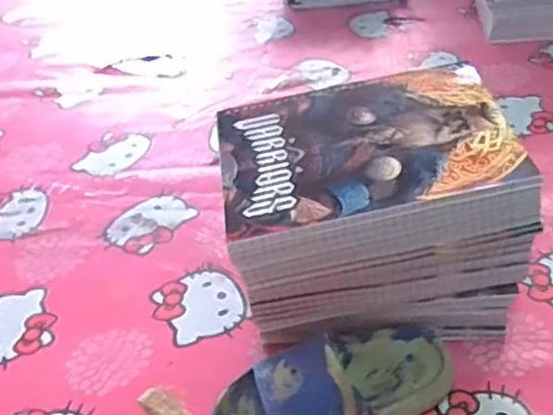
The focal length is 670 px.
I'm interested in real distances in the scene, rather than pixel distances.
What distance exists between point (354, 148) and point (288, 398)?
17.4 centimetres

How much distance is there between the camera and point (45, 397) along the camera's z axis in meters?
0.550

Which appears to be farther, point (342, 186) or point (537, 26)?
point (537, 26)

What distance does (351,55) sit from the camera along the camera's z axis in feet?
2.955

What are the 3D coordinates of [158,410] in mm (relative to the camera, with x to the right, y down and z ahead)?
(-65, 115, 392)

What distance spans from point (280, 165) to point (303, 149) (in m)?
0.022

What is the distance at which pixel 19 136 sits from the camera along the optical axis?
2.804ft

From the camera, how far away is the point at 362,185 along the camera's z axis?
0.425 metres

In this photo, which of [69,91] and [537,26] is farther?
[69,91]

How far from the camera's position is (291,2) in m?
1.020

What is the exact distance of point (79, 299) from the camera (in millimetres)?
622

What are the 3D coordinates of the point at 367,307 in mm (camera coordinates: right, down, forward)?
(68, 73, 486)

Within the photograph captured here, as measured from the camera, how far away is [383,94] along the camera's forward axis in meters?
0.495

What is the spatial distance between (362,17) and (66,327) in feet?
1.981

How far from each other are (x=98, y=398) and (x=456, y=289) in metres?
0.288

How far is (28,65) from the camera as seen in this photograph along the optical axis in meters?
1.004

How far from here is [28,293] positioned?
0.641 m

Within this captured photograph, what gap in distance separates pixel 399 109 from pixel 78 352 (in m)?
0.327

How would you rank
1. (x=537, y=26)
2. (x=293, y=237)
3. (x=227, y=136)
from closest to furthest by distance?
1. (x=293, y=237)
2. (x=227, y=136)
3. (x=537, y=26)

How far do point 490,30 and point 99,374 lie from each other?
64.2cm

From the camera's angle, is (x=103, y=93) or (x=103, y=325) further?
(x=103, y=93)

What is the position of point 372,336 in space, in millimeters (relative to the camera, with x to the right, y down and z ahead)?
(75, 99, 509)

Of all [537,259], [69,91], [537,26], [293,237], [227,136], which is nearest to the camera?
[293,237]
